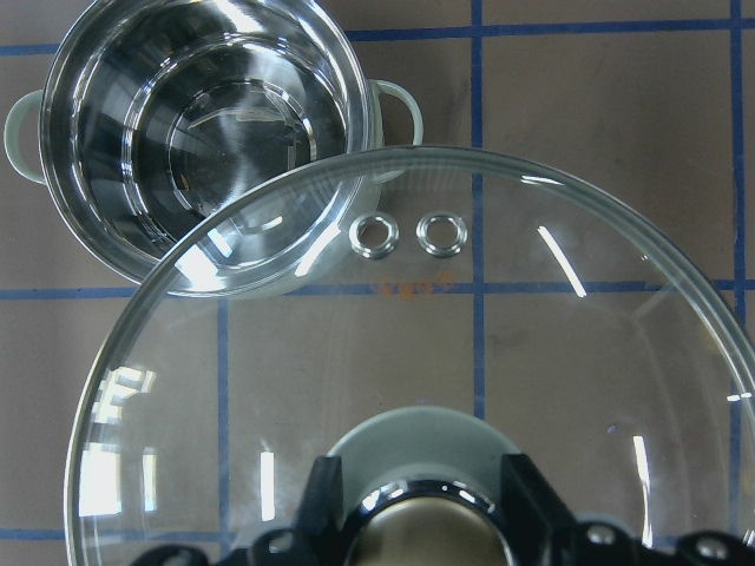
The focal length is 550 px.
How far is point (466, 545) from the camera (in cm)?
13.1
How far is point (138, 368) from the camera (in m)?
0.224
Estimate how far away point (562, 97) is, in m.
0.503
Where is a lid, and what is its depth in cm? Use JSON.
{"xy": [499, 294], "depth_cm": 50.2}
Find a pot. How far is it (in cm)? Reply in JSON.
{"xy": [174, 105], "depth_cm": 46.3}
